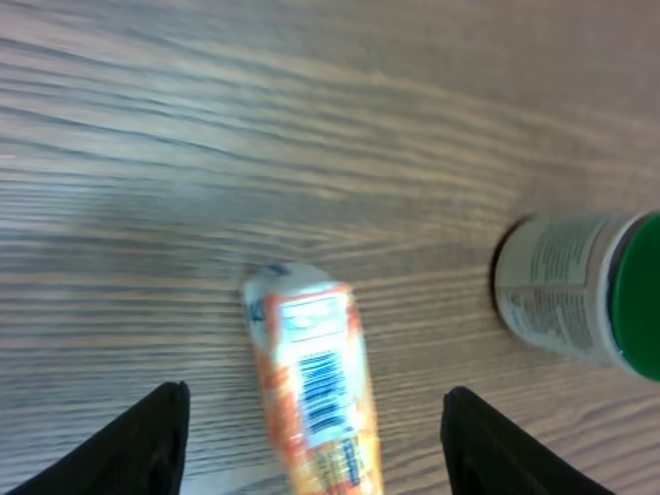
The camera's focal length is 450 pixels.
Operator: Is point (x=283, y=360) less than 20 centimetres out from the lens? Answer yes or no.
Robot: yes
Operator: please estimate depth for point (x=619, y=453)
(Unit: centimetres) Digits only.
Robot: 26.4
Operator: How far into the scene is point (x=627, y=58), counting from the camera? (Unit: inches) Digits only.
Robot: 10.2
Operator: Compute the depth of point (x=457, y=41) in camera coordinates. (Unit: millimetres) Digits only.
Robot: 209
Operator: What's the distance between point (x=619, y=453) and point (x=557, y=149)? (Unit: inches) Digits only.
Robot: 7.2
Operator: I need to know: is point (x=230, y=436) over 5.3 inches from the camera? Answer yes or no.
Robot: yes
